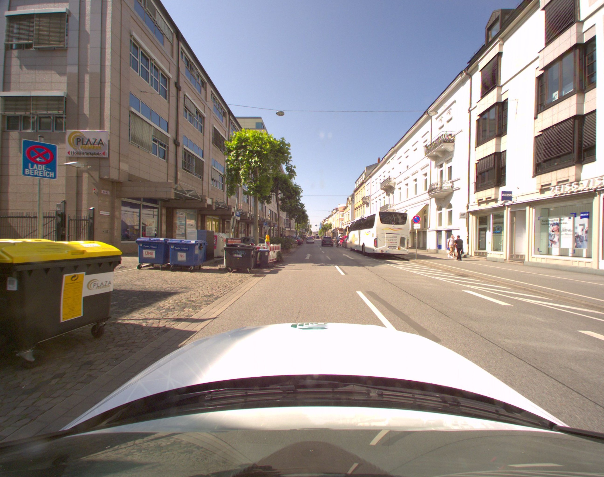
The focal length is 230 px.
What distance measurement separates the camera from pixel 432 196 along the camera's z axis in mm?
22250

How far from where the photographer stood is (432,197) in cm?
2319

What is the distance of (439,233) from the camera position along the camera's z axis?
22290 mm

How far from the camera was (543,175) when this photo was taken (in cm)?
1180

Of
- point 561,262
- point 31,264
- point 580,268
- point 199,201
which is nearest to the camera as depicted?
point 31,264

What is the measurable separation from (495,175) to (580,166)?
4698mm

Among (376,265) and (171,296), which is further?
(376,265)

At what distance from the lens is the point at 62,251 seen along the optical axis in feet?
9.54

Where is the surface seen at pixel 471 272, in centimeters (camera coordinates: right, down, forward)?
(748, 160, 1024)

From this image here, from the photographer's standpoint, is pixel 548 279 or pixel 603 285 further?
pixel 548 279

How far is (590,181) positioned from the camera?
9666 millimetres

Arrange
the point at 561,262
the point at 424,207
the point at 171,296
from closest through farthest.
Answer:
1. the point at 171,296
2. the point at 561,262
3. the point at 424,207

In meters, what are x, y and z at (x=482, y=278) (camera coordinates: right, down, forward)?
(7.20, 1.65, 9.21)

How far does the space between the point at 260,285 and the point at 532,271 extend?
1233cm

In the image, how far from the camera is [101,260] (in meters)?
3.34

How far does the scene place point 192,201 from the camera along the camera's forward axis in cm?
1687

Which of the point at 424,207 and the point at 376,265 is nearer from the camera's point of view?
the point at 376,265

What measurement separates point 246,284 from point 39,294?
16.3 feet

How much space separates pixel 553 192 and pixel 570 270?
12.5ft

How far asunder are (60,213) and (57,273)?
1129 cm

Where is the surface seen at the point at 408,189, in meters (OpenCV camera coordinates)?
(13.16, -6.07, 28.97)

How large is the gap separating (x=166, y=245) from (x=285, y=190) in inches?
504

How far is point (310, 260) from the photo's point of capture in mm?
14743
